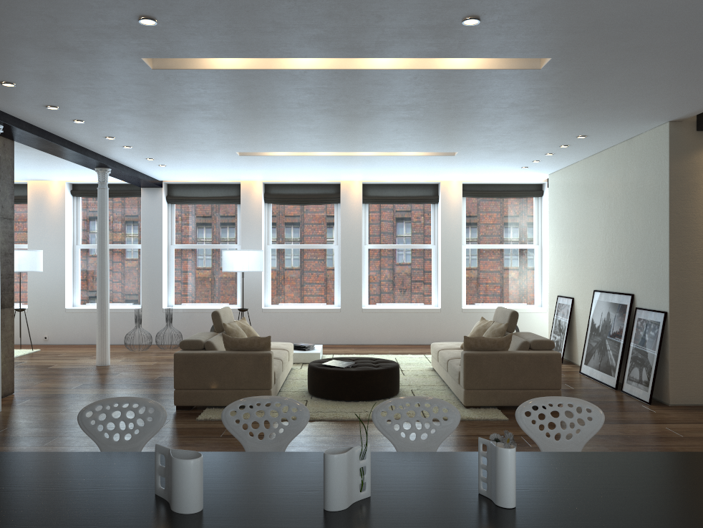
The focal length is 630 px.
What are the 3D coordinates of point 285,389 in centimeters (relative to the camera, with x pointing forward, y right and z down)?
(746, -77, 147)

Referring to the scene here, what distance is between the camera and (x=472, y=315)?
38.4 feet

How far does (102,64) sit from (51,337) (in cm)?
828

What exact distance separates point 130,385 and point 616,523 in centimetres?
693

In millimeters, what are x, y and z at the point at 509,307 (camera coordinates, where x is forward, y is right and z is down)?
(11841, 2939, 813)

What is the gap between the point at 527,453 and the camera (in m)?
2.57

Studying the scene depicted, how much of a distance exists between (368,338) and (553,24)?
27.2ft

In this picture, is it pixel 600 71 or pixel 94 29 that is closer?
pixel 94 29

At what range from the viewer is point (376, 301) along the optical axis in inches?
473

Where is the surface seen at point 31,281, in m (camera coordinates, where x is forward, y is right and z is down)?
(11.66, -5.89, 0.32)

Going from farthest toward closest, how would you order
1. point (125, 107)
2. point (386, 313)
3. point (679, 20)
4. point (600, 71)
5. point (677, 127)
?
point (386, 313) > point (677, 127) > point (125, 107) > point (600, 71) > point (679, 20)

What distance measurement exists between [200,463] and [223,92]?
4.22m

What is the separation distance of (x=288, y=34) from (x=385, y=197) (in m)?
7.85

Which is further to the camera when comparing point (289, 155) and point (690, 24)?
point (289, 155)

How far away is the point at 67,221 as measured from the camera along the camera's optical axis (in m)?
11.7

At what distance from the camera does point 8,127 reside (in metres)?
6.52

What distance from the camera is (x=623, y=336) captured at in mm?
7582

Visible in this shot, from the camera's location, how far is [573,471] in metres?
2.35

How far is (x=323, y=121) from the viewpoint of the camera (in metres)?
6.70

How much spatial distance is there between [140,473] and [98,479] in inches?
5.6

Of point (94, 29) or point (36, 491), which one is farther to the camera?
point (94, 29)

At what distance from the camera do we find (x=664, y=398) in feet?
22.3

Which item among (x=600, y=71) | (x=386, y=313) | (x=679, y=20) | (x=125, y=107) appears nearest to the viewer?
(x=679, y=20)
